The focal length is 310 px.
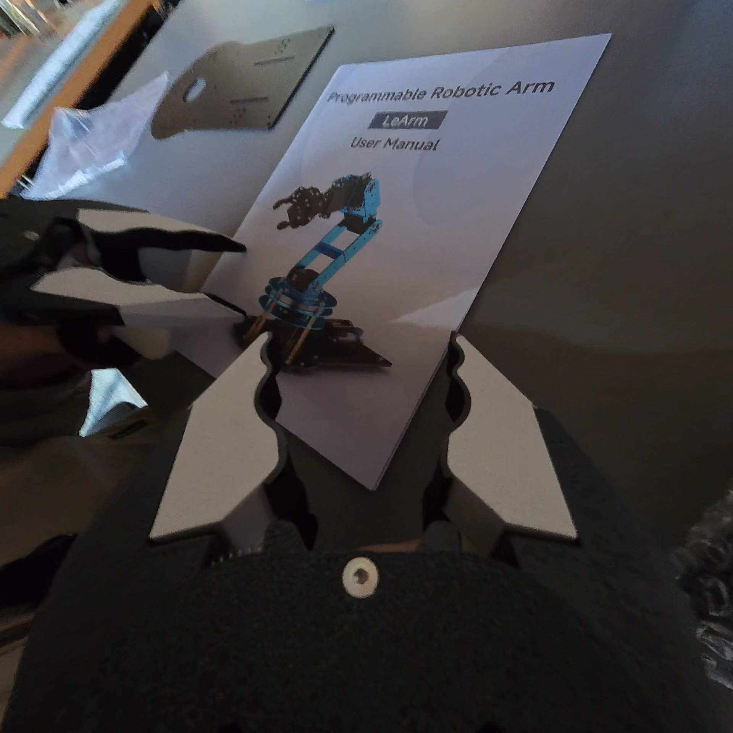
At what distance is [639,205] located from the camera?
0.466 ft

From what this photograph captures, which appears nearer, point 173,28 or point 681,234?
point 681,234

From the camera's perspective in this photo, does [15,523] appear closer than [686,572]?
No

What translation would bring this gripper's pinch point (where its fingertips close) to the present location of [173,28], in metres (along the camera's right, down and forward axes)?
(-0.332, -0.569, 0.379)

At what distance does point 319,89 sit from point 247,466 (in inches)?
13.78

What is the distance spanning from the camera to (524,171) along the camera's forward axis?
6.76 inches

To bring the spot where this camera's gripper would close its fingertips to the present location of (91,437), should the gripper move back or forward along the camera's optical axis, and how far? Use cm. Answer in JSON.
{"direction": "forward", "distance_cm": 9.4}

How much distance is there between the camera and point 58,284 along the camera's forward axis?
0.545ft

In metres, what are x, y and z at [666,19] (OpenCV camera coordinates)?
(0.162, -0.188, 0.167)

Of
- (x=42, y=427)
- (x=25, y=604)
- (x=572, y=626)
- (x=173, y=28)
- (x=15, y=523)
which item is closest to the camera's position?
(x=572, y=626)

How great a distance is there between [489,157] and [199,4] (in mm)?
682

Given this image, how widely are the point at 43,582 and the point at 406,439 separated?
20.3 centimetres

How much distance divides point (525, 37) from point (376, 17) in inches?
6.43

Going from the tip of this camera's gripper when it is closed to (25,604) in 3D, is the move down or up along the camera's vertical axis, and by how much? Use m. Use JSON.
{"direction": "down", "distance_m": 0.134}

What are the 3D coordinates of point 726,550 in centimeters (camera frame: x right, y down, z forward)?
(10.1, 5.1, 8.6)

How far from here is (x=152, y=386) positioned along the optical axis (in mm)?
242

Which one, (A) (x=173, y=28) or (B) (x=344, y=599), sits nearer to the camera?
(B) (x=344, y=599)

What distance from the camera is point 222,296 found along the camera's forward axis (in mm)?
243

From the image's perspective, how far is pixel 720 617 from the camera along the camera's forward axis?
82 mm

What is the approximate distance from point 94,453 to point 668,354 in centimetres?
34.7

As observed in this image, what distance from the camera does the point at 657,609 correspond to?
4.9cm

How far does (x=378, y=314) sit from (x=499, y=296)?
0.065 meters

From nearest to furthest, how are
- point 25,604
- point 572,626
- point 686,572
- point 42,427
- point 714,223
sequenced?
point 572,626 < point 686,572 < point 714,223 < point 25,604 < point 42,427

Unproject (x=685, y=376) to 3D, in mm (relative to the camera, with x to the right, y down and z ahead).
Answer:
(120, 4, 116)

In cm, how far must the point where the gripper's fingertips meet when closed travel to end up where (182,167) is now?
35.0

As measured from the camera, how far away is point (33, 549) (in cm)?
16.8

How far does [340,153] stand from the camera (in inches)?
9.49
